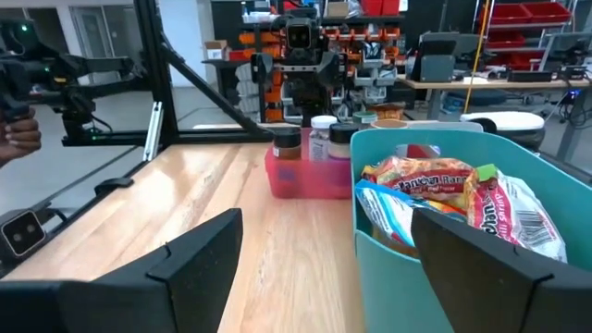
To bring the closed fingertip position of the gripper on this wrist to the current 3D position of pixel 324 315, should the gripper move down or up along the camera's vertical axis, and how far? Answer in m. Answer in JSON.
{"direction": "down", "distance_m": 0.115}

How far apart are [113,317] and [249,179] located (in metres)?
0.48

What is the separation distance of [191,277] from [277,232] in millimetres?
321

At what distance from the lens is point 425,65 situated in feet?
7.20

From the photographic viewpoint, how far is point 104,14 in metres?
4.50

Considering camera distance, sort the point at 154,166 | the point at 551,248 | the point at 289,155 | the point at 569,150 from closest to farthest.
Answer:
1. the point at 551,248
2. the point at 289,155
3. the point at 154,166
4. the point at 569,150

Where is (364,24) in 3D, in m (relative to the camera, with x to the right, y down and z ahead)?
(0.600, -1.285, 2.660)

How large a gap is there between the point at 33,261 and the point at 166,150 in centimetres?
35.2

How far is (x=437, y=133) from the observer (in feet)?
1.32

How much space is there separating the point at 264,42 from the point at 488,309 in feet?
8.82

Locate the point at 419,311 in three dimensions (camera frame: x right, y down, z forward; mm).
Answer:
(73, 86, 178)

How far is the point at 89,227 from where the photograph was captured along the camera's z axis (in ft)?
1.32

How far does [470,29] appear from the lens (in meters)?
3.92

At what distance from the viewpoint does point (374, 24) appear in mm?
2649

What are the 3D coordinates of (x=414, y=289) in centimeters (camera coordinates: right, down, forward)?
(6.7, 7.0, 17.1)

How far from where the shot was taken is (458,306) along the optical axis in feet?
0.27

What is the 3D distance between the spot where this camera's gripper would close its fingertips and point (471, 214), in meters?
0.18

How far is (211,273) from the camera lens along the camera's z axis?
0.257 ft

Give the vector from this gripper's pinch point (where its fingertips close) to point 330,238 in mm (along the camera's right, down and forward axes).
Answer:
(30, 68, 260)

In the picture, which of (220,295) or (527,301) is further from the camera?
(220,295)

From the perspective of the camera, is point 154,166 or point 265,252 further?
point 154,166

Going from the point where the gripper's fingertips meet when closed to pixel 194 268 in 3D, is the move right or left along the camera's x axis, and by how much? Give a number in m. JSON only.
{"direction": "left", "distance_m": 0.034}

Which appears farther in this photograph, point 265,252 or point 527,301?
point 265,252

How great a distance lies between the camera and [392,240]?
0.20 metres

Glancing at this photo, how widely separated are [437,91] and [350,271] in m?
2.56

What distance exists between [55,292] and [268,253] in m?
0.32

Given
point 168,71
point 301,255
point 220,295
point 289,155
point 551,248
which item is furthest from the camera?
point 168,71
